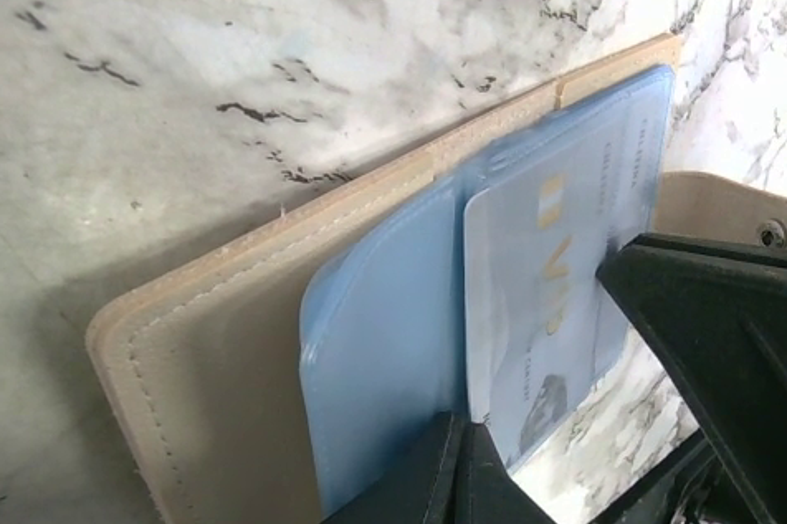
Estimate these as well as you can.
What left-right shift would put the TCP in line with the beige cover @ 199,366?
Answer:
Probably 31 mm left.
